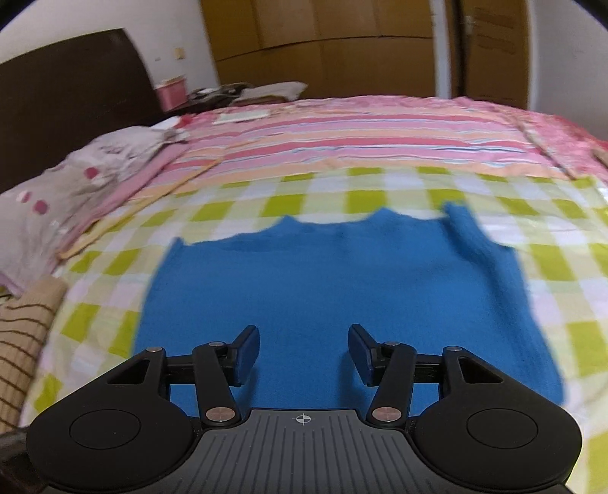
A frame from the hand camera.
Compared with the spot at (x=411, y=127), is the spot at (x=247, y=99) closer to the camera? (yes/no)
no
What depth would a depth sensor at the camera report for the spot at (x=119, y=253), in millimeters? Number only.
370
What depth does the camera see the spot at (x=506, y=341) at, in millimeters? Number only.
165
What's the depth to the spot at (x=329, y=376), in millimeters? Number only.
179
Please report the distance between the lens and the spot at (x=348, y=83). (Unit: millimeters) Number only.
1750
Report the point-to-point distance between the spot at (x=411, y=127) and the spot at (x=348, y=83). (Unit: millimeters) Number only.
1508
